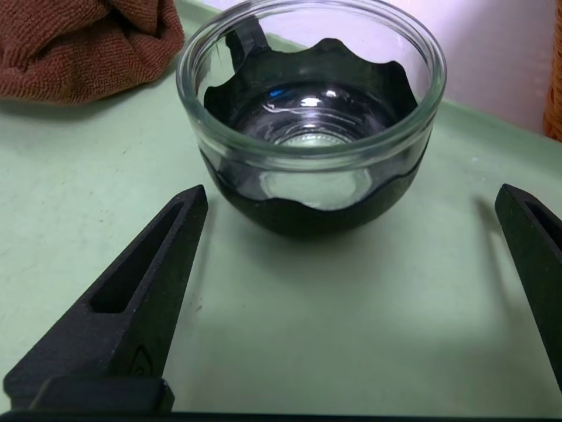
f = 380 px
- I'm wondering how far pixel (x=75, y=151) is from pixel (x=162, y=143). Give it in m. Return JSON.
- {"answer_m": 0.036}
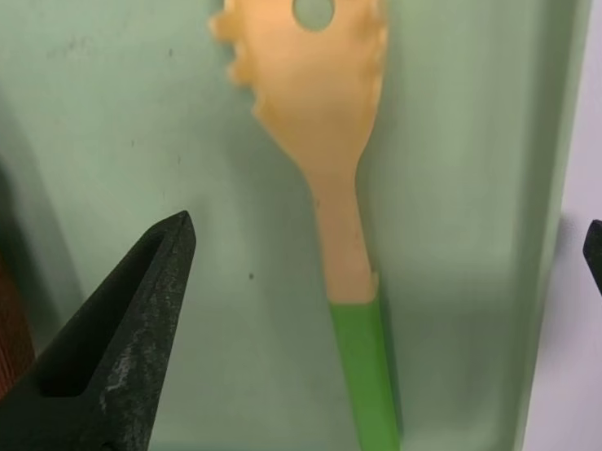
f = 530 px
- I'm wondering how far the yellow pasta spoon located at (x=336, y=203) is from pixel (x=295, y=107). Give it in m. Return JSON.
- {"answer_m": 0.025}
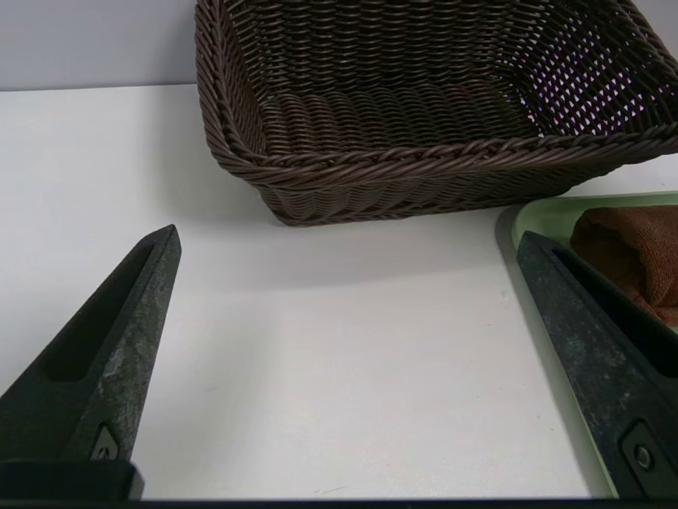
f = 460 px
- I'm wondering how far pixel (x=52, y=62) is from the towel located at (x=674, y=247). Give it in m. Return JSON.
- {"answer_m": 0.470}
